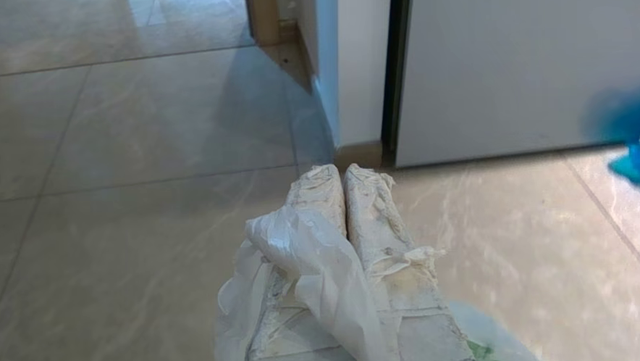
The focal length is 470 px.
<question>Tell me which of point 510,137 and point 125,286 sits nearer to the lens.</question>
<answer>Point 125,286.</answer>
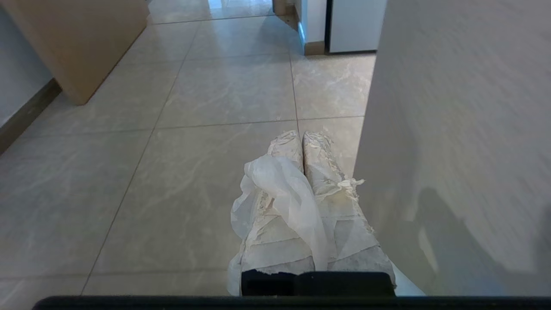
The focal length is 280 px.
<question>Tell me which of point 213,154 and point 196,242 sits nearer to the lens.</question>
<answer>Point 196,242.</answer>
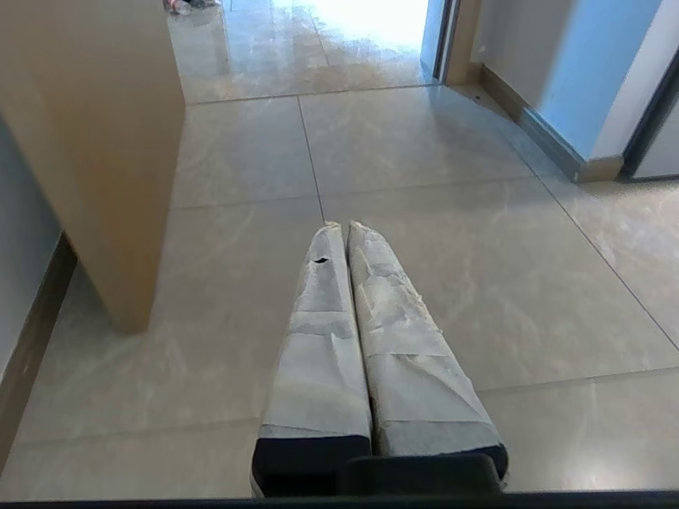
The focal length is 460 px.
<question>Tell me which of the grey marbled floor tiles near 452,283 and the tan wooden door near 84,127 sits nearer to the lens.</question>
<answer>The tan wooden door.</answer>
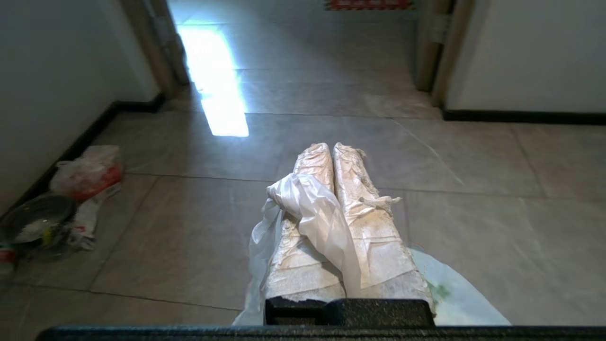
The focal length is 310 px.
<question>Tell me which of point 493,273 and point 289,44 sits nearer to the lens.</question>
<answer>Point 493,273.</answer>
